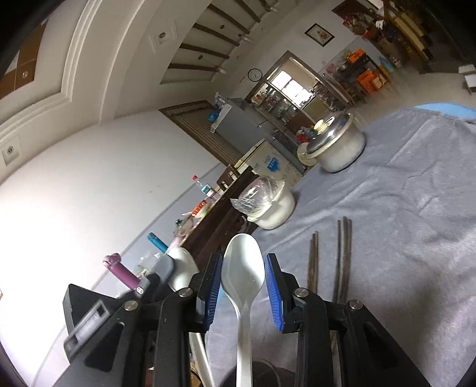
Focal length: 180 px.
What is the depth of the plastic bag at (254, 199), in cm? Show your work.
Actual size ≈ 16.9 cm
Edges: (240, 211), (279, 180)
Size in pixels = √((279 - 240)² + (211 - 180)²) = 50 px
Distance from the camera = focal length · actual size / size in pixels = 180 · 16.9 / 50 = 60.8 cm
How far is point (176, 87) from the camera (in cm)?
265.7
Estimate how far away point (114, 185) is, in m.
1.536
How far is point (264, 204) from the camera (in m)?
0.564
